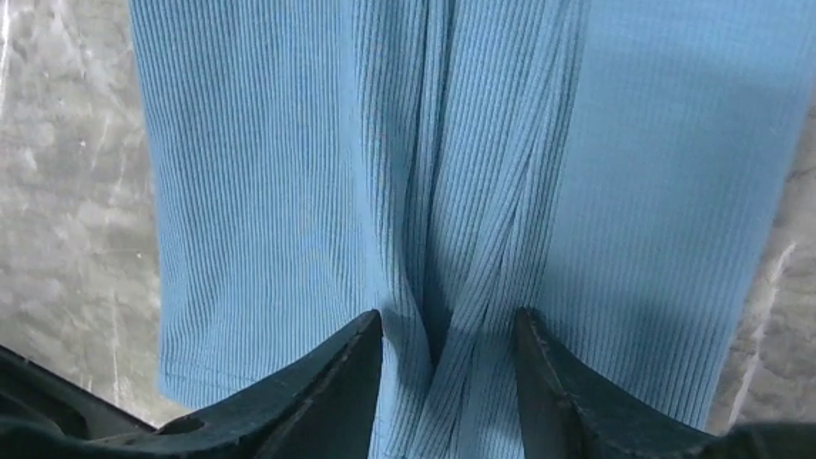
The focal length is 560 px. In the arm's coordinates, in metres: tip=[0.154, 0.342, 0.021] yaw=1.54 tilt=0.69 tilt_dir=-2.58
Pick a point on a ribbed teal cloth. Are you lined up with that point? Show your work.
Ribbed teal cloth: at (445, 126)
Where the gripper would land if it went straight down: (446, 329)
Offset right in the picture ≈ -0.001 m
Offset up in the picture ≈ 0.053 m
Picture right, in the arm's axes = (cos(yaw), sin(yaw)) = (cos(1.54), sin(1.54)) = (0.031, 1.000)
Picture up, in the arm's axes = (-sin(yaw), cos(yaw)) = (-1.000, 0.031)
Move = offset right × picture right + offset up × picture up = -0.001 × (0.031, 1.000) + 0.053 × (-1.000, 0.031) = (-0.053, 0.001) m
Target = tip + move = (0.154, 0.342) + (-0.053, 0.001) = (0.101, 0.343) m
Distance to move = √((-0.053)² + 0.001²) = 0.053 m
Lined up (within 0.02 m)? 0.053 ≥ 0.02, so no
